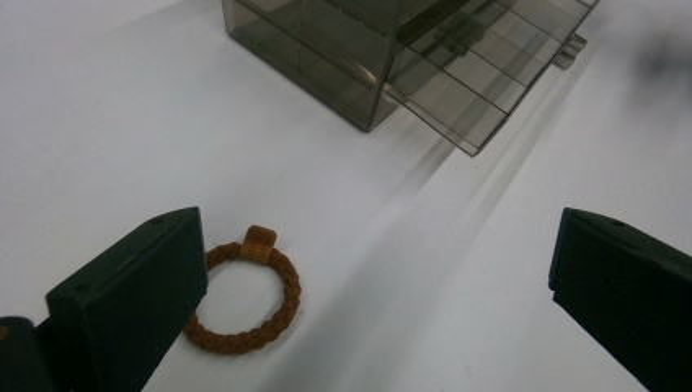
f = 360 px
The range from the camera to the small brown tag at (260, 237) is 17.0 centimeters.
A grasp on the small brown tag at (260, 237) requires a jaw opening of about 1.3 centimeters.
